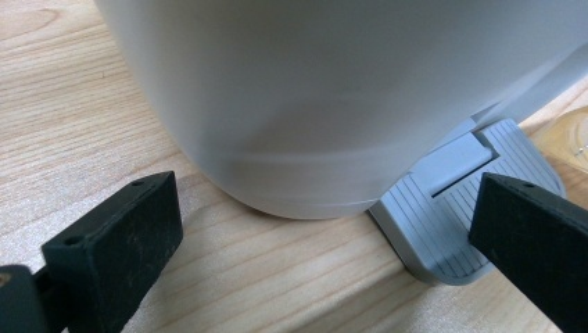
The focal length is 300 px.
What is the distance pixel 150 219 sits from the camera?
7.2 centimetres

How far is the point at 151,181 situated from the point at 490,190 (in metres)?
0.09

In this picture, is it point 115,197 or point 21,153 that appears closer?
point 115,197

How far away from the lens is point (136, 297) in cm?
6.6

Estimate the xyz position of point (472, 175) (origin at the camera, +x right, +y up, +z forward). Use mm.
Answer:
(63, -3, 106)

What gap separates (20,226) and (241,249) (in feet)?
0.23

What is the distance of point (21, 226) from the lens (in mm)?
93

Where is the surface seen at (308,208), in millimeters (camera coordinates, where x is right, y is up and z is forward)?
(4, -12, 88)

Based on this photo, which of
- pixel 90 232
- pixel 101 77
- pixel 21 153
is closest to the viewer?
pixel 90 232

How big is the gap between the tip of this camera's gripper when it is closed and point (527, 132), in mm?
105

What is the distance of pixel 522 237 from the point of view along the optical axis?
6.8 centimetres

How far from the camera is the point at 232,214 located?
0.10 meters

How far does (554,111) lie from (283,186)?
154mm

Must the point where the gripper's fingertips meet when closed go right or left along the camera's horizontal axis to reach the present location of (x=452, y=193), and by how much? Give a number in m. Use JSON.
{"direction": "right", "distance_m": 0.044}

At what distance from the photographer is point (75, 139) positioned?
0.11m

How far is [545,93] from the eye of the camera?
0.11 metres

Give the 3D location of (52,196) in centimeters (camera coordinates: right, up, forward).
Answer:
(-8.0, -1.0, 9.9)

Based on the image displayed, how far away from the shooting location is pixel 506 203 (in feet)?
0.23

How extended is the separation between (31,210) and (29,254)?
0.58 inches

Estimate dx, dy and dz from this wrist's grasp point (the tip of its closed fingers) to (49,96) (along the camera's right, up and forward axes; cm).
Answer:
(-10.6, 3.5, 0.4)

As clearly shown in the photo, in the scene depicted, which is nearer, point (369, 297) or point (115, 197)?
point (115, 197)

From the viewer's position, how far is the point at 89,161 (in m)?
0.11

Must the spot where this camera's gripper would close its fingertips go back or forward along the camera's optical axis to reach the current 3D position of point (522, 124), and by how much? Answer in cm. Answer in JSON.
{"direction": "forward", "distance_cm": 2.8}

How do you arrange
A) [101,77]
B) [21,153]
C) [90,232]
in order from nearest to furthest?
[90,232], [21,153], [101,77]

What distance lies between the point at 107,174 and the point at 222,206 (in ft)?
0.14
